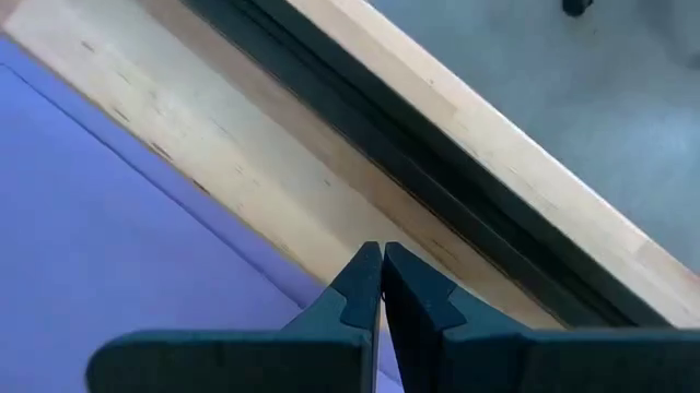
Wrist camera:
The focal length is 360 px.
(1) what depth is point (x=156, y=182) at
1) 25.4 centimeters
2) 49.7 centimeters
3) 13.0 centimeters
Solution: 3
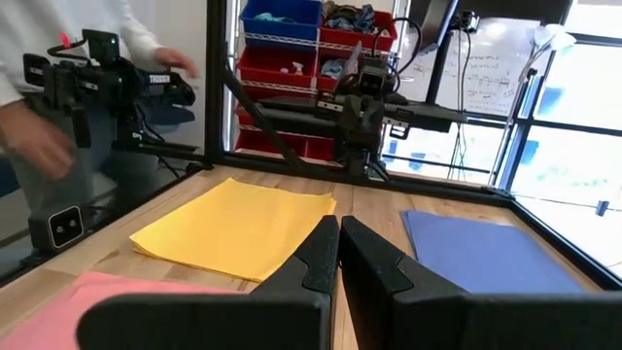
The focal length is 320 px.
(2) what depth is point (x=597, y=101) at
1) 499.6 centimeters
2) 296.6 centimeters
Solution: 2
